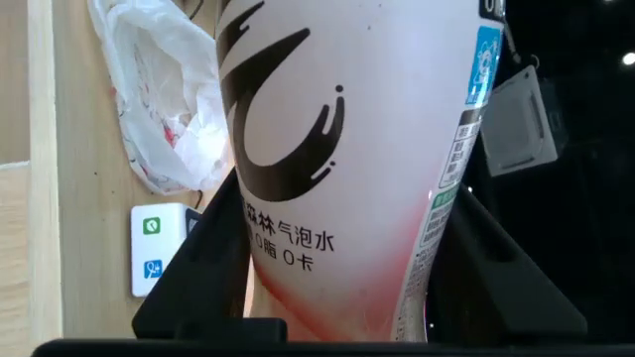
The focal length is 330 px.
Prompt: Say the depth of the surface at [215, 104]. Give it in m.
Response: 0.600 metres.

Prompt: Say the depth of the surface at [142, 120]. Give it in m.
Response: 0.333 metres.

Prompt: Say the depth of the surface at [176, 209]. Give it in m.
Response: 0.322 metres.

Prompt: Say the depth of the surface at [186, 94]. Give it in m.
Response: 0.590 metres.

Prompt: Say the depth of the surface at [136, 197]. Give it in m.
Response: 0.357 metres.

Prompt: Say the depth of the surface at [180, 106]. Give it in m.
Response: 0.575 metres.

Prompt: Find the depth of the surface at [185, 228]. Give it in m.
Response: 0.328 metres.

